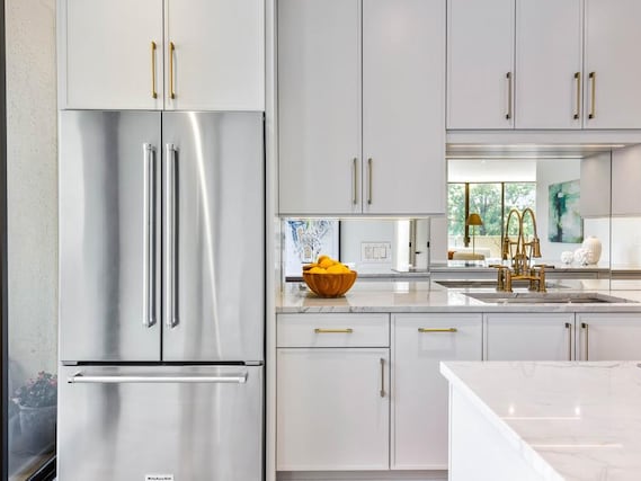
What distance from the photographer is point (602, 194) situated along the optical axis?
283 cm

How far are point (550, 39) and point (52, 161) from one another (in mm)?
2563

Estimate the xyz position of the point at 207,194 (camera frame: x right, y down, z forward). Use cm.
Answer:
(-47, -19, 202)

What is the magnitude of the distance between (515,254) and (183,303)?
6.25 ft

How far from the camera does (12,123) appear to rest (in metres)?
2.07

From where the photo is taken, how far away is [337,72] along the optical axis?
2.45 m

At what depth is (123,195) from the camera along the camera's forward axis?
2.01 meters

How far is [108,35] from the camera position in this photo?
206 cm

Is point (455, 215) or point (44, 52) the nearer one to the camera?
point (44, 52)

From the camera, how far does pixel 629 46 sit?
2.49 m

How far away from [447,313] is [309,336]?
648mm

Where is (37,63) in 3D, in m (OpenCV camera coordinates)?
(-1.33, -0.83, 2.25)

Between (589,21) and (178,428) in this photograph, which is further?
(589,21)

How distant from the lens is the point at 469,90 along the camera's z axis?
248 cm

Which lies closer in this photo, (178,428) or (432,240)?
(178,428)

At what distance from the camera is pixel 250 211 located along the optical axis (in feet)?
6.66

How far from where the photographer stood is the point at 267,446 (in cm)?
211

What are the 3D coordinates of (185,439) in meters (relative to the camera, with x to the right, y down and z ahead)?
(-0.56, 0.83, 2.01)

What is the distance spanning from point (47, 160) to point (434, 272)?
214 centimetres

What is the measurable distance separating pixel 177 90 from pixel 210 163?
36 centimetres

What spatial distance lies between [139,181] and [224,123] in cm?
43
